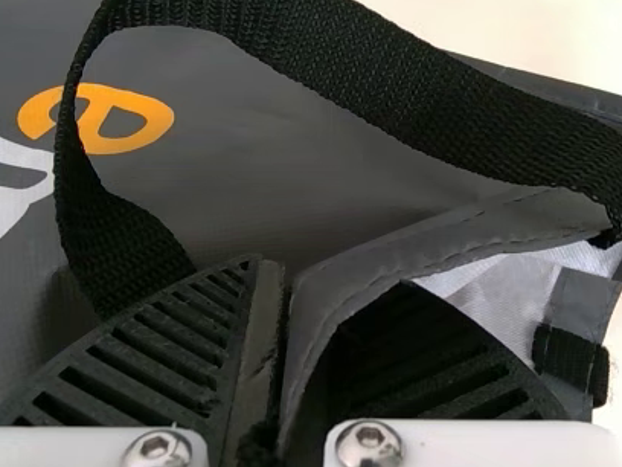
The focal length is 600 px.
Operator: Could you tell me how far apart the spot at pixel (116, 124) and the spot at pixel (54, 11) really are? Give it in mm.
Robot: 97 mm
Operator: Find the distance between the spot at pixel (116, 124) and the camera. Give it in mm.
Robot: 259 mm
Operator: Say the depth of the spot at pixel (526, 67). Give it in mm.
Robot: 420 mm
